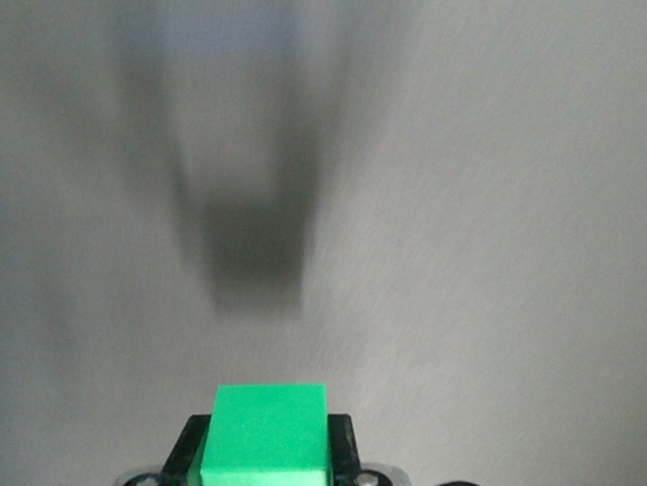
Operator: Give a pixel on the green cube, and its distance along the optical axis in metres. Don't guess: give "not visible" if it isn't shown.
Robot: [269, 467], 0.13 m
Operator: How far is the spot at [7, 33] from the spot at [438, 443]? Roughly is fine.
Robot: approximately 0.24 m
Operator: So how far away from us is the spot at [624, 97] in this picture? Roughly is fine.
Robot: approximately 0.17 m
